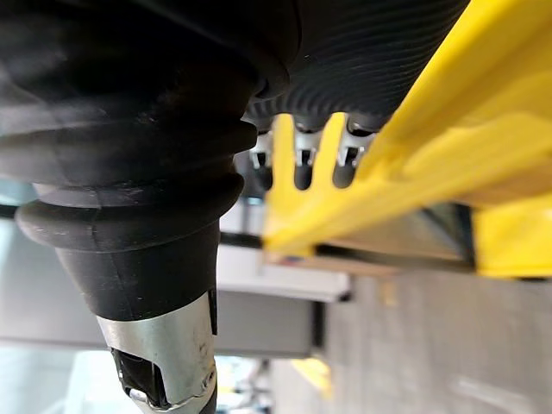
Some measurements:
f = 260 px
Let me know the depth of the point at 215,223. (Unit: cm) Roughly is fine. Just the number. 7
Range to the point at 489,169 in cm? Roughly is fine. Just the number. 13
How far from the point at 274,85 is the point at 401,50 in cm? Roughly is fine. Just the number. 3
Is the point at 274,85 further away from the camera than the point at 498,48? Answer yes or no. no
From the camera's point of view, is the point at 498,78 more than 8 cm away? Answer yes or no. yes
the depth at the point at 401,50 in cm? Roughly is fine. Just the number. 7
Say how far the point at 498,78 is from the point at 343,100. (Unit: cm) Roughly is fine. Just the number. 7
